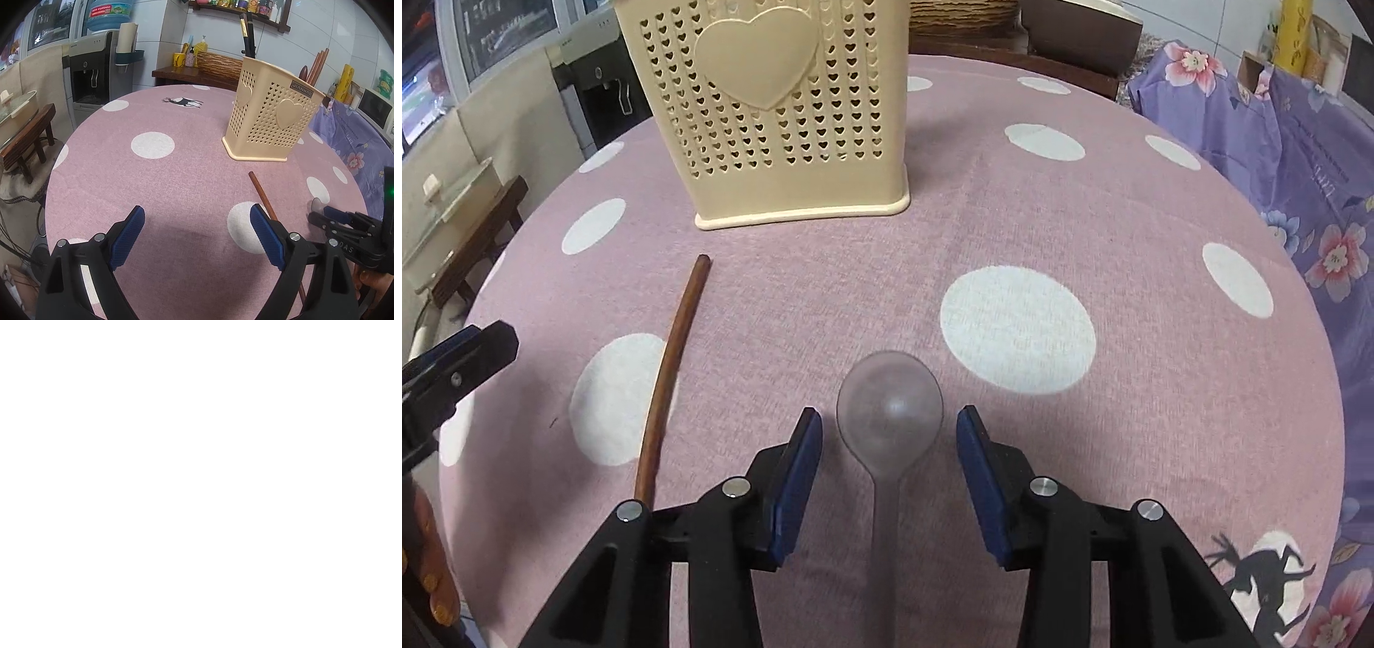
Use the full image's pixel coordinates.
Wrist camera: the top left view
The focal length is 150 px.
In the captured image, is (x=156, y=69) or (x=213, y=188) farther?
(x=156, y=69)

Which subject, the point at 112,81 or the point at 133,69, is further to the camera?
the point at 133,69

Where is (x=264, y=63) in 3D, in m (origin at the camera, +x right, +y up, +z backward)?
(0.077, 0.117, -0.132)

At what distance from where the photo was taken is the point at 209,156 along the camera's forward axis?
235 mm

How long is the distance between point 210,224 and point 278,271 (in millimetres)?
99

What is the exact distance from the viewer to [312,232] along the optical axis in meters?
0.155

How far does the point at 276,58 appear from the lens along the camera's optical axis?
84.2 cm

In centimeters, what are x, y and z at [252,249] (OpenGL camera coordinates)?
(5.9, -9.0, -13.7)

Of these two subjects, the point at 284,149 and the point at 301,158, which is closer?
the point at 284,149

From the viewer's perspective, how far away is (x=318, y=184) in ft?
0.774

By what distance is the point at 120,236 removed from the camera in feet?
0.220

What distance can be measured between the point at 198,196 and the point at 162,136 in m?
0.130

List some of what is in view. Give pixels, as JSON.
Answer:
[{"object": "water dispenser", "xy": [88, 73]}]

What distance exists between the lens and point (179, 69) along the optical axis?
805mm

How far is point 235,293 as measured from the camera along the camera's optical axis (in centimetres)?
10.1

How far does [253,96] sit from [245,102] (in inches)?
0.72

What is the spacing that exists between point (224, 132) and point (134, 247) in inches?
10.12

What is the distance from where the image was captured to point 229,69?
66.7 cm
